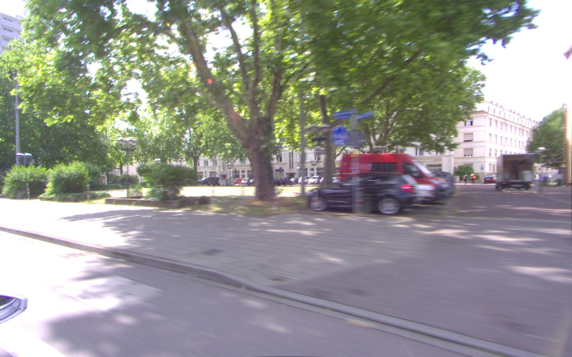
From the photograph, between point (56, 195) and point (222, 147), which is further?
point (222, 147)

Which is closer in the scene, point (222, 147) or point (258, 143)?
point (258, 143)

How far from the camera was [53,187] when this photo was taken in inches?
776

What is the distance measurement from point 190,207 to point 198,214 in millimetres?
2127

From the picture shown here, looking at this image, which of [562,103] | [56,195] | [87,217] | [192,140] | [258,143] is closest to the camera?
[87,217]

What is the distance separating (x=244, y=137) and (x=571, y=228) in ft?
37.7

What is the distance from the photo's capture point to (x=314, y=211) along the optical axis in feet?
36.5

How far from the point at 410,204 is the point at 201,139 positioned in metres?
51.7

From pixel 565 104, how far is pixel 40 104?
1854 inches

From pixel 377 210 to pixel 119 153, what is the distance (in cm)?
6310

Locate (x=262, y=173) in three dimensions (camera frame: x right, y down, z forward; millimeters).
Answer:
(-1126, -456, 13797)

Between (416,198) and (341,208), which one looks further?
(341,208)

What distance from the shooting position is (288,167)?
7132cm

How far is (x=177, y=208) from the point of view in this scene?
12.9 metres

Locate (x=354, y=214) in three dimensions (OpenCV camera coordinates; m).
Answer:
(2.41, 1.03, 10.31)

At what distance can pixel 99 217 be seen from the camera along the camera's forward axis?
424 inches

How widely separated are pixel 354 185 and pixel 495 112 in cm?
6977

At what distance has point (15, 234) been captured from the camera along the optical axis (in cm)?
878

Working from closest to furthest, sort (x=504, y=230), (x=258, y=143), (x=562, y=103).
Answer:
(x=504, y=230)
(x=258, y=143)
(x=562, y=103)

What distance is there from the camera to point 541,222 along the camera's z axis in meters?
8.31

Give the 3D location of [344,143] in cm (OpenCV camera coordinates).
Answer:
(178, -118, 895)

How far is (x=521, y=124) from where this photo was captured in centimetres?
7587

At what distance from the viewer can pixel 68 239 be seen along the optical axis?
7391 mm
